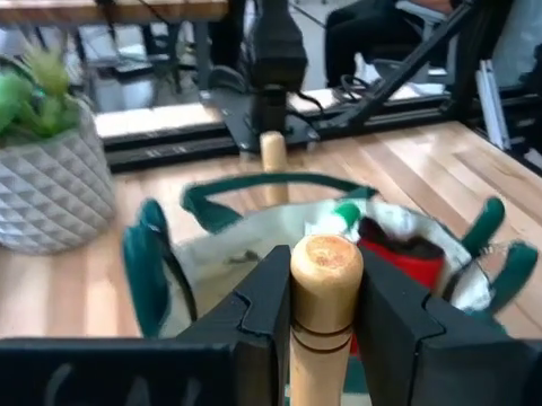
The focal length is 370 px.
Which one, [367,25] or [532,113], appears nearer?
[532,113]

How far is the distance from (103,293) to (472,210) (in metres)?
0.453

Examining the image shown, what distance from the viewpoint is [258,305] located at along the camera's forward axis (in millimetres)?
70

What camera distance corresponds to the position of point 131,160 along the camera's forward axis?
1.685 ft

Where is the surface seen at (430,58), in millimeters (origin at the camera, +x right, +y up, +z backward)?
(253, 229, -566)

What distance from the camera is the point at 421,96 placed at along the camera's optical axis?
0.695 metres

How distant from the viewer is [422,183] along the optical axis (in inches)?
20.39

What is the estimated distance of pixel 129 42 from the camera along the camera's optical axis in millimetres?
2879

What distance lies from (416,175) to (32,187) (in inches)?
18.68

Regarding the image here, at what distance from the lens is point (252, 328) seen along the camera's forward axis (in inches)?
2.41

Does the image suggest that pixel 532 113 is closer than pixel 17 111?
No

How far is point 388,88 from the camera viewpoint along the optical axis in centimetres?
58.2

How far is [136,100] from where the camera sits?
7.870 feet

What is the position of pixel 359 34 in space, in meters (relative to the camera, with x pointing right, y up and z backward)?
(0.514, 0.975, -2.091)

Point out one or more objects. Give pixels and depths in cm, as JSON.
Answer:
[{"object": "pale patterned pot", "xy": [31, 169], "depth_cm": 33.3}]

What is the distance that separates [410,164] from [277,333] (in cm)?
53.7

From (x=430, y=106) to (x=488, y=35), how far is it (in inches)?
5.80

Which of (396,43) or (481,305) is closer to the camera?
(481,305)
